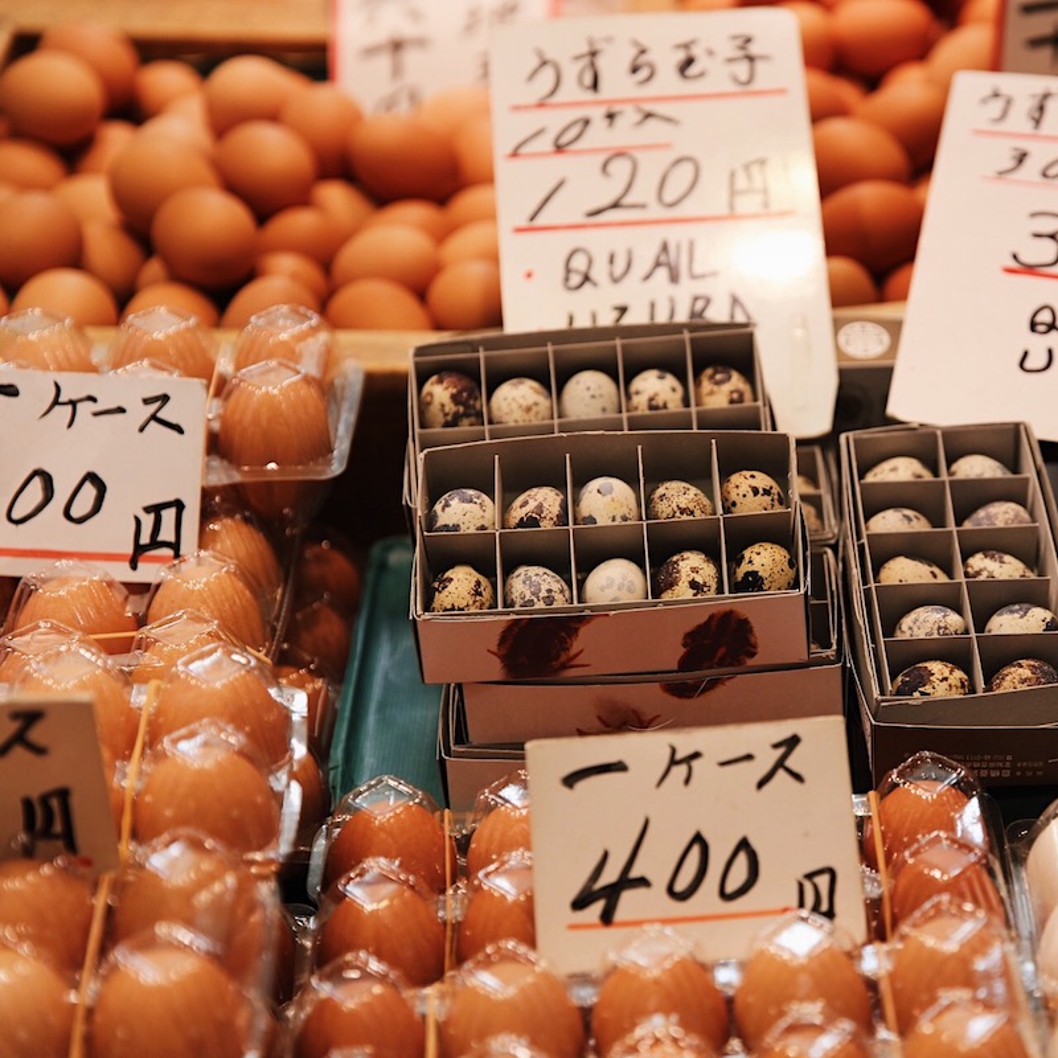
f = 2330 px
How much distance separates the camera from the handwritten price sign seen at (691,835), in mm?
840

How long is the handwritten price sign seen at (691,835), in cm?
11.6

